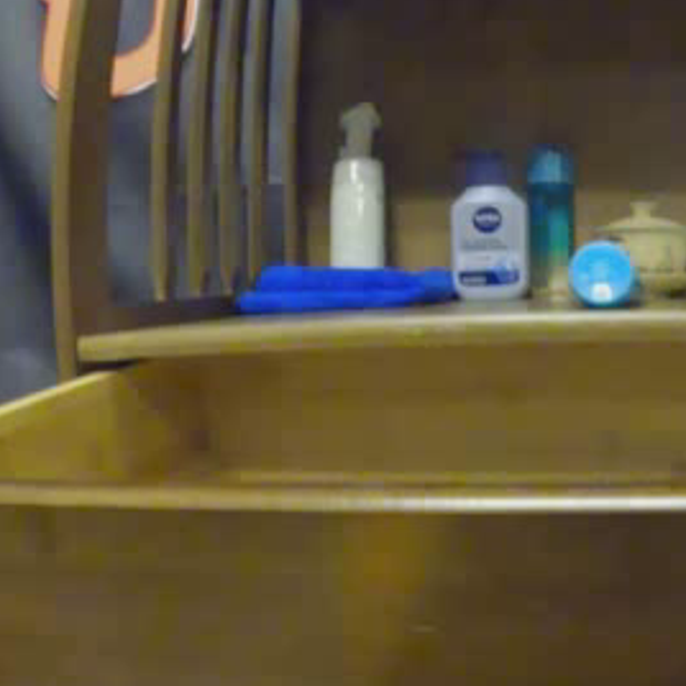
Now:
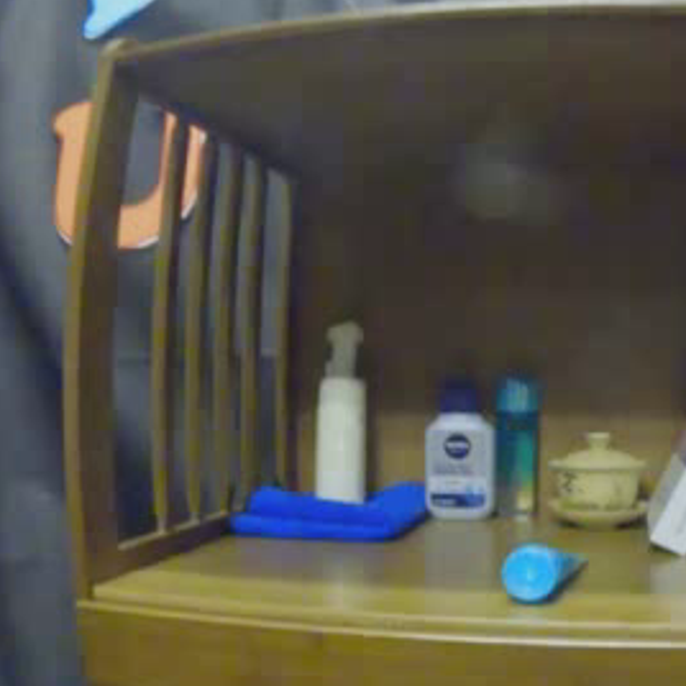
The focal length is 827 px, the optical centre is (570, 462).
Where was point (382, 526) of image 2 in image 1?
[408, 290]
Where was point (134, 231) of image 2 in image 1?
[128, 78]
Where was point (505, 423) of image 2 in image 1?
[538, 197]
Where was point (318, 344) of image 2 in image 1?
[330, 135]
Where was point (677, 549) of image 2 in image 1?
out of view
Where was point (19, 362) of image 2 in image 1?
[5, 226]
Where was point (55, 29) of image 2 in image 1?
out of view
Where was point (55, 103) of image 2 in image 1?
out of view
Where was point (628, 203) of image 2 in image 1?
out of view
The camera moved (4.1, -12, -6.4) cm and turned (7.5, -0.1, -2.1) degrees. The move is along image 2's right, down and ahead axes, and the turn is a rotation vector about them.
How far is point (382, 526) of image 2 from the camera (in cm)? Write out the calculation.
In image 1: (408, 290)
Lens distortion: too large to triangulate
Depth ≈ 62.8 cm
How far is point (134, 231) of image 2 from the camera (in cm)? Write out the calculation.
In image 1: (128, 78)
Lens distortion: too large to triangulate
Depth ≈ 100.0 cm
